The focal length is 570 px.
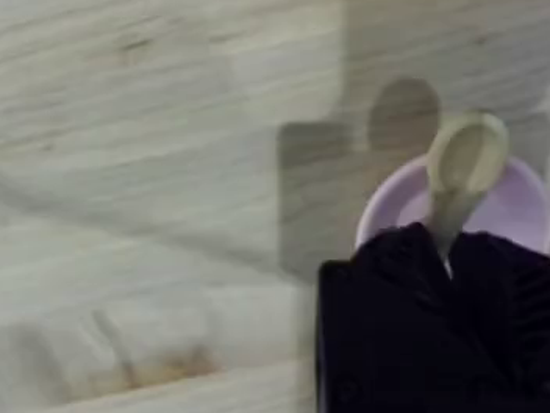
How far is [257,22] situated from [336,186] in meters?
0.069

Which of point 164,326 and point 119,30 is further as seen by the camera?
point 164,326

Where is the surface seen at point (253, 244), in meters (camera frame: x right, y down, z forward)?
(-0.008, 0.016, 0.232)

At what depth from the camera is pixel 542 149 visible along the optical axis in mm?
219

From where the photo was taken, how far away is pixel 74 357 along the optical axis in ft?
0.830

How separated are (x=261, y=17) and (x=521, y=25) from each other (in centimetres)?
9.2

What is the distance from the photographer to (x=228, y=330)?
251 mm

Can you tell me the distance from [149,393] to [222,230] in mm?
91

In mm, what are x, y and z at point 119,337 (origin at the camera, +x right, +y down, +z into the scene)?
(-66, 56, 249)

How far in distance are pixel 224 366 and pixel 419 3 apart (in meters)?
0.173

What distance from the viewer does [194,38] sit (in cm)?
19.7

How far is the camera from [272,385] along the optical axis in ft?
0.870

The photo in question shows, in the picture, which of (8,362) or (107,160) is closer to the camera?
(107,160)

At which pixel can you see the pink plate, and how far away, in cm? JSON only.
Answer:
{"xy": [516, 205], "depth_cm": 22.0}

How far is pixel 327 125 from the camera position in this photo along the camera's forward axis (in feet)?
0.694

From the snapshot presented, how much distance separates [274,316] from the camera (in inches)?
9.77

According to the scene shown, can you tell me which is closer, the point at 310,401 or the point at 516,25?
the point at 516,25

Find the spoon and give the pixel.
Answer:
(461, 166)

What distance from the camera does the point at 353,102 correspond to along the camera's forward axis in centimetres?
20.8
